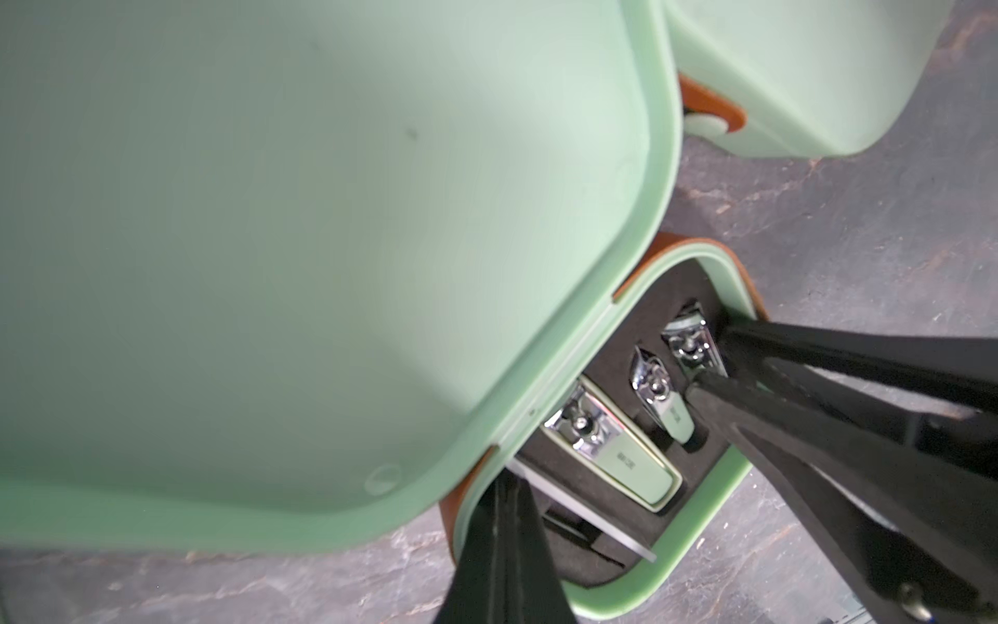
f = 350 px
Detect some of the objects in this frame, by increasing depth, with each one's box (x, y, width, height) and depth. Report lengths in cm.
1. mint green case: [663, 0, 290, 158], 7.1 cm
2. metal nail file: [542, 376, 140, 135], 9.9 cm
3. metal nail file: [506, 457, 150, 106], 9.9 cm
4. metal nail file: [630, 346, 65, 98], 10.6 cm

